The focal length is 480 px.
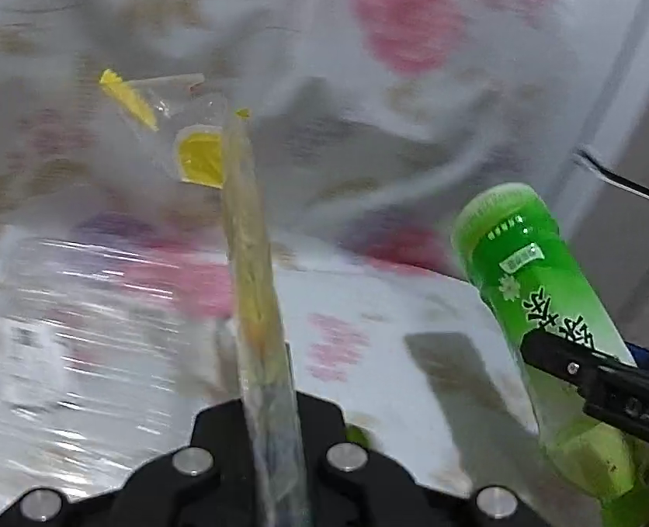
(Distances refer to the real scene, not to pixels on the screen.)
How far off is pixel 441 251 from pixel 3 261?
1.360 ft

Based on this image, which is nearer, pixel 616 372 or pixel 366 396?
pixel 616 372

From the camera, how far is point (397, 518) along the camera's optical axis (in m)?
0.067

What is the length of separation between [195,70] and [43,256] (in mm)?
177

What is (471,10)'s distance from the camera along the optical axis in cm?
36.7

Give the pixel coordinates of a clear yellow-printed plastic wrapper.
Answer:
(258,317)

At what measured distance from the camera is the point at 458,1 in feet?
1.179

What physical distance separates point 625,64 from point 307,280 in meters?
0.474

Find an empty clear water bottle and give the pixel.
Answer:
(48,348)

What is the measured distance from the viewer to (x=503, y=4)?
1.234ft

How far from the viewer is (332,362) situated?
0.333 meters

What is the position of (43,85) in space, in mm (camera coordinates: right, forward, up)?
(-171, 244, 111)

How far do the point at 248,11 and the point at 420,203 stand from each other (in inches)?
9.63

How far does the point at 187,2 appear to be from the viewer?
263 mm

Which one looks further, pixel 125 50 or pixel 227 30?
pixel 227 30

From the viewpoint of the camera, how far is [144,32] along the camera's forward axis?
0.259 m

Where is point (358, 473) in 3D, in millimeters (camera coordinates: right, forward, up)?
(7, 78, -36)

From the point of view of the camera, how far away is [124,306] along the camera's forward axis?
291 millimetres

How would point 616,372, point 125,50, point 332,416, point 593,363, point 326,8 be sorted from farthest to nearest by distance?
point 326,8 → point 125,50 → point 593,363 → point 616,372 → point 332,416
